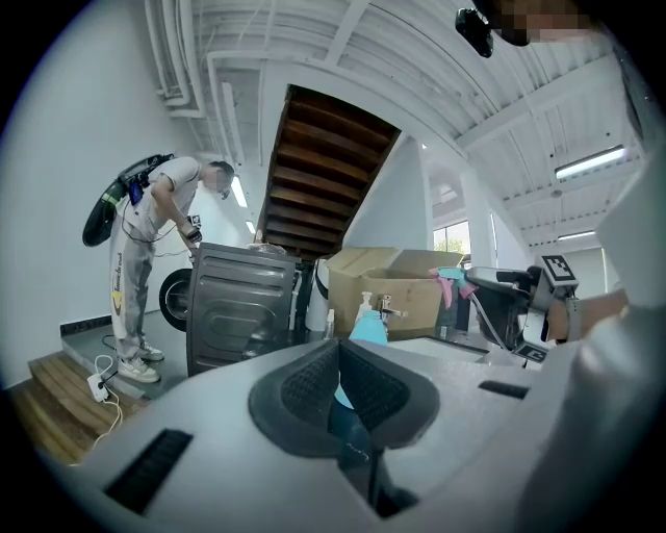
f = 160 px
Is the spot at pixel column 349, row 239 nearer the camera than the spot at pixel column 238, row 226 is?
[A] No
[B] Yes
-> [B]
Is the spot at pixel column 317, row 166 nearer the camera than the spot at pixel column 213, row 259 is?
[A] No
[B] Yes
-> [A]
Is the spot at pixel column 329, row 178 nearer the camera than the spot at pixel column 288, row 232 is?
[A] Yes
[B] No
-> [A]
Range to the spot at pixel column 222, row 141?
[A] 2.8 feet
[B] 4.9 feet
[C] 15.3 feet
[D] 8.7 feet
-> [B]
